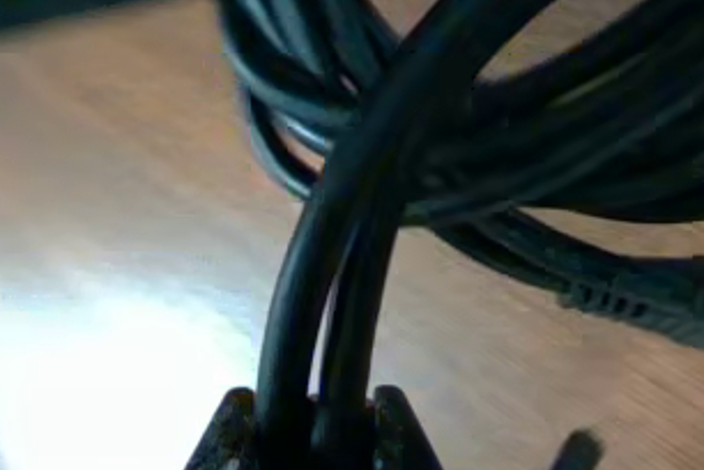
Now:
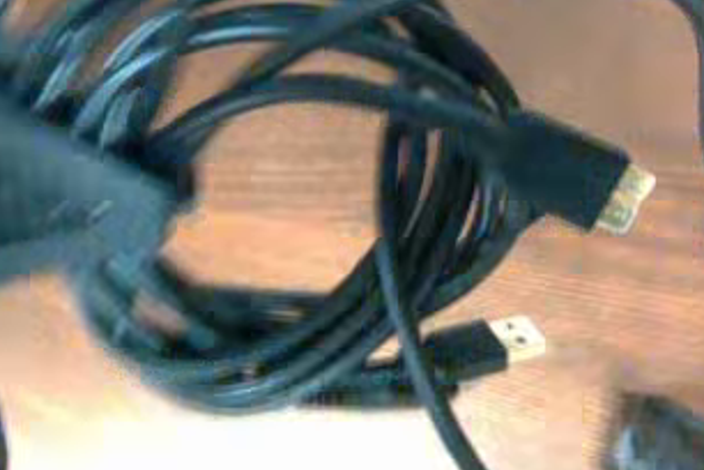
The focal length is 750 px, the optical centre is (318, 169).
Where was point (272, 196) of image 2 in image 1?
out of view
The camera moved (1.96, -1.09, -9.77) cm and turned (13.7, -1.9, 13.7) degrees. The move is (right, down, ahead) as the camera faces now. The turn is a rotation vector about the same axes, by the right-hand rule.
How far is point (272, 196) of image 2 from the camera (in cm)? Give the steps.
Same point in image 1: out of view, so can't triangulate
Depth ≈ 46.6 cm
